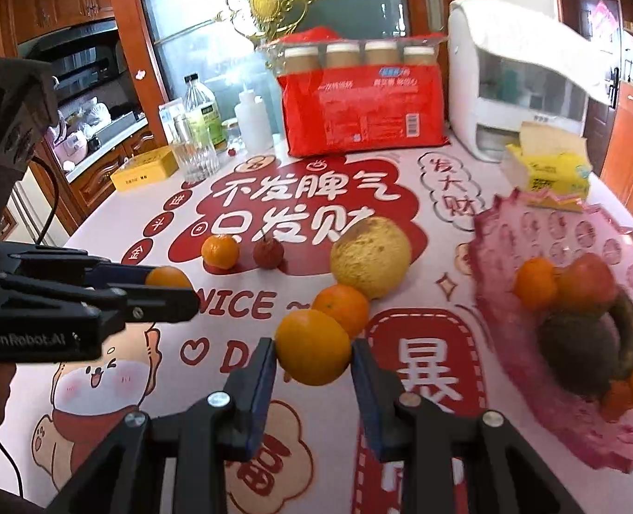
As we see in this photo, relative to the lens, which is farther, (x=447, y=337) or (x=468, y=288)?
(x=468, y=288)

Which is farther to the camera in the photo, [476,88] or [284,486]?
[476,88]

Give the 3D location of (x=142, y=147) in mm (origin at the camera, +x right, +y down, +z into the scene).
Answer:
(-1084, -704, 1447)

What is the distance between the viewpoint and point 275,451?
0.529 ft

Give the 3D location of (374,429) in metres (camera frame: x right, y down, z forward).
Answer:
(0.017, 0.050, 0.070)

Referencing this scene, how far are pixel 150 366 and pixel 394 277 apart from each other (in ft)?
0.773

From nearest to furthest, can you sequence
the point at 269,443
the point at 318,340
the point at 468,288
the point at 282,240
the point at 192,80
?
the point at 318,340 → the point at 269,443 → the point at 468,288 → the point at 282,240 → the point at 192,80

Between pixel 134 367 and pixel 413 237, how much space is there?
1.056ft

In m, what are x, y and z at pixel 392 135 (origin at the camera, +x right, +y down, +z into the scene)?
(0.131, -0.210, 0.444)

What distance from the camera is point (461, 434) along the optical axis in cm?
6.1

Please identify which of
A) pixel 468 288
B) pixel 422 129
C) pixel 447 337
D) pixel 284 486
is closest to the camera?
pixel 284 486

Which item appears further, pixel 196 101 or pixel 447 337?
pixel 196 101

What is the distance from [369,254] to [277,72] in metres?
0.375

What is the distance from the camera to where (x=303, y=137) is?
1.473 feet

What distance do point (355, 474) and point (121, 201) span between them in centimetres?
65.4

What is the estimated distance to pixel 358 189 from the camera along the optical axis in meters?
0.382

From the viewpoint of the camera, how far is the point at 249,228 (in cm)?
35.0

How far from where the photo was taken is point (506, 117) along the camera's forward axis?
329mm

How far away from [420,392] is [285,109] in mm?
444

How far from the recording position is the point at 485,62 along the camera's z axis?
0.962 ft

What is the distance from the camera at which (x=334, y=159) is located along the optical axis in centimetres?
46.5

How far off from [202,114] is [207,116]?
0.039 ft

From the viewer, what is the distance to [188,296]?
0.135m
